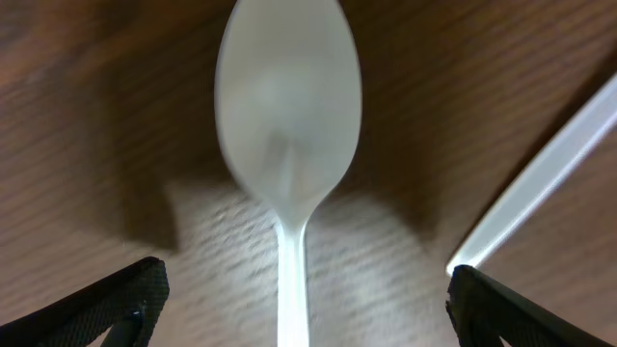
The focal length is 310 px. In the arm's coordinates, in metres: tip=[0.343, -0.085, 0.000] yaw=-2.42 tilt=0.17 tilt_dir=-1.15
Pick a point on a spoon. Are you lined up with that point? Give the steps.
Spoon: pixel (287, 88)
Going straight down, the gripper lands at: (303, 266)
Error right in the image: about -0.004 m
Error up in the image: about 0.059 m
Image right, in the arm's axes = (cos(yaw), sin(yaw)) = (cos(-2.42), sin(-2.42)) = (-0.751, -0.661)
Image up, in the arm's axes = (-sin(yaw), cos(yaw)) = (0.661, -0.751)
Move = error right * image right + error up * image up = -0.004 * (-0.751, -0.661) + 0.059 * (0.661, -0.751) = (0.042, -0.042) m
Target = tip + move = (0.343, -0.085) + (0.042, -0.042) = (0.385, -0.127) m
Length of the move = sqrt(0.042^2 + (-0.042)^2) = 0.059 m
Lined up (within 0.02 m)? 0.059 >= 0.02, so no
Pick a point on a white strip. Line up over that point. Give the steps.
White strip: pixel (588, 126)
Going straight down, the gripper lands at: (303, 266)
Error right in the image: about 0.086 m
Error up in the image: about 0.047 m
Image right, in the arm's axes = (cos(yaw), sin(yaw)) = (cos(-2.42), sin(-2.42)) = (-0.751, -0.661)
Image up, in the arm's axes = (-sin(yaw), cos(yaw)) = (0.661, -0.751)
Move = error right * image right + error up * image up = 0.086 * (-0.751, -0.661) + 0.047 * (0.661, -0.751) = (-0.034, -0.092) m
Target = tip + move = (0.343, -0.085) + (-0.034, -0.092) = (0.309, -0.177) m
Length of the move = sqrt((-0.034)^2 + (-0.092)^2) = 0.098 m
Lined up before the move (within 0.02 m)? 0.098 >= 0.02, so no
